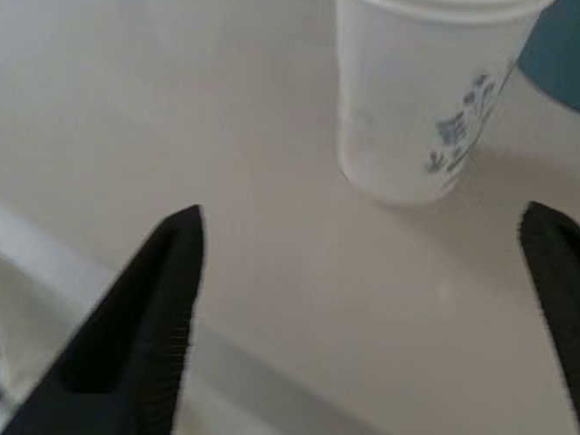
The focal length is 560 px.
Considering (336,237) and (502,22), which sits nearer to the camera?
(502,22)

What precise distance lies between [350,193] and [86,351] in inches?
6.91

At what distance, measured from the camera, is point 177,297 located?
10.1cm

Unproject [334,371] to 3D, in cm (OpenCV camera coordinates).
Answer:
(1.6, 5.3, 19.4)

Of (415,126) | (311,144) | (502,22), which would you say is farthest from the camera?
(311,144)

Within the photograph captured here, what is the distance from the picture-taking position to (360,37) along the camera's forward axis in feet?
0.63

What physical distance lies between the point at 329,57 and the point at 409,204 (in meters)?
0.11

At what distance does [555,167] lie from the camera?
0.26 metres

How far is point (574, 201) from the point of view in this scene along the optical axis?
24.5cm

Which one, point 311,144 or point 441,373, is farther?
point 311,144

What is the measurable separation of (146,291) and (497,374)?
140 mm

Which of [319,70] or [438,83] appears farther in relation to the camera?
[319,70]

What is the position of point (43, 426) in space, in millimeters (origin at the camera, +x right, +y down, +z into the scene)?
(-30, 26, 70)

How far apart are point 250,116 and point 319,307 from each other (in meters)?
0.11

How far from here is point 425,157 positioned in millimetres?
223

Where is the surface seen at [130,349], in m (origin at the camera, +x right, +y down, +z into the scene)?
(-0.025, 0.021, 0.091)

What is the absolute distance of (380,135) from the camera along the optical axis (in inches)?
8.71

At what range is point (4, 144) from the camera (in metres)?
0.26

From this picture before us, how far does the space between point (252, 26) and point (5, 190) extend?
0.532ft

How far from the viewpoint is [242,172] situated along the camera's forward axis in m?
0.25

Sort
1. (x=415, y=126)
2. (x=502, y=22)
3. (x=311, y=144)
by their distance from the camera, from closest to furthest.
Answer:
1. (x=502, y=22)
2. (x=415, y=126)
3. (x=311, y=144)

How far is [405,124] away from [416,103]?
0.01m

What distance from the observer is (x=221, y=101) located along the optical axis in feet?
0.94
